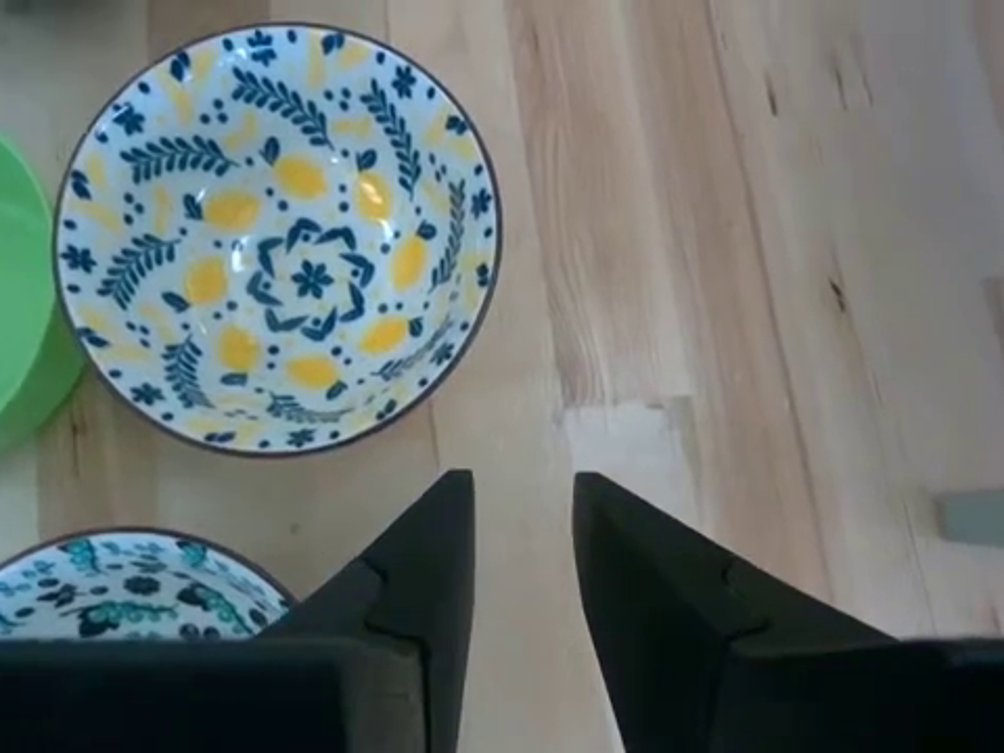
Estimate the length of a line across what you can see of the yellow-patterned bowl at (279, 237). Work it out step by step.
Physical span ~ 11.9 cm
Edge pixels: (55, 239), (500, 239)
Span in the image = 500 - 55 = 445 px
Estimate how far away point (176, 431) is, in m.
0.17
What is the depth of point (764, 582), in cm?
7.0
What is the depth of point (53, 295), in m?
0.19
